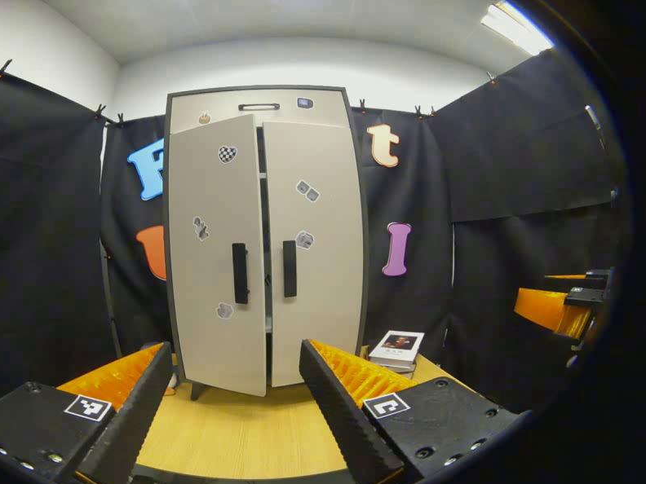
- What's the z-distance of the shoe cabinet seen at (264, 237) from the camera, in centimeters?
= 54.8
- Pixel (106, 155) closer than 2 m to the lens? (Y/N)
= Y.
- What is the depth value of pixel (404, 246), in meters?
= 1.293
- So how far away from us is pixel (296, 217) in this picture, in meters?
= 0.566
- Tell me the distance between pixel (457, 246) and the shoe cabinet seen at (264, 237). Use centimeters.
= 115.8
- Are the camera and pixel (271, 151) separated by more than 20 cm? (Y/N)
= Y.
